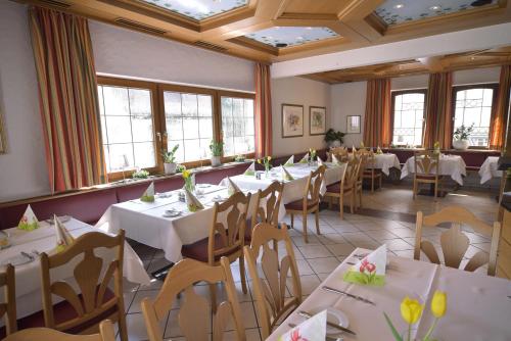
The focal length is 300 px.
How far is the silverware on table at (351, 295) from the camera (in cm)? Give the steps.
Edge pixels: (322, 286), (375, 304)
True size ≈ 23.8 cm
Size in pixels = √((375 - 322)² + (304 - 286)²) = 56 px
Distance from the camera = focal length × true size / size in pixels = 300 × 23.8 / 56 = 127.5 cm
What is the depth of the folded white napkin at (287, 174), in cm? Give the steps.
Edge pixels: (281, 165), (293, 179)
True size ≈ 24.1 cm
Size in pixels = √((293 - 281)² + (179 - 165)²) = 18 px
Distance from the camera = focal length × true size / size in pixels = 300 × 24.1 / 18 = 401.7 cm
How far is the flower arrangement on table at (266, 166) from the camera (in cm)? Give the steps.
Edge pixels: (266, 155), (266, 175)
True size ≈ 28.7 cm
Size in pixels = 175 - 155 = 20 px
Distance from the camera = focal length × true size / size in pixels = 300 × 28.7 / 20 = 430.5 cm
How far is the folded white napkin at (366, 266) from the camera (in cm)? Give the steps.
Edge pixels: (344, 275), (385, 275)
True size ≈ 19.3 cm
Size in pixels = 385 - 344 = 41 px
Distance from the camera = focal length × true size / size in pixels = 300 × 19.3 / 41 = 141.2 cm
